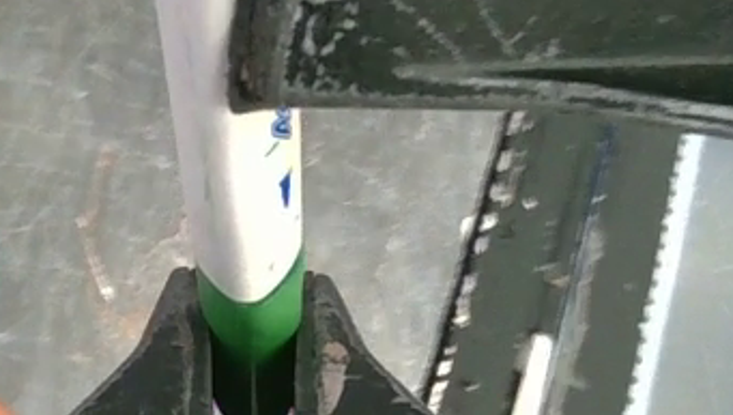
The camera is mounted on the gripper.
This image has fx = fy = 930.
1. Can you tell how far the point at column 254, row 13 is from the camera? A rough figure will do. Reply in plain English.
The point at column 254, row 13 lies at roughly 8 cm from the camera.
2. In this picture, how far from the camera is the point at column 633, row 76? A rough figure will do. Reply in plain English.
The point at column 633, row 76 is at a depth of 9 cm.
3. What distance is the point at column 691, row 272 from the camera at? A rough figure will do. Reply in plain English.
The z-distance from the camera to the point at column 691, row 272 is 53 cm.
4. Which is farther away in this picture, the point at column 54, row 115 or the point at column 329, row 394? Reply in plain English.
Of the point at column 54, row 115 and the point at column 329, row 394, the more remote from the camera is the point at column 54, row 115.
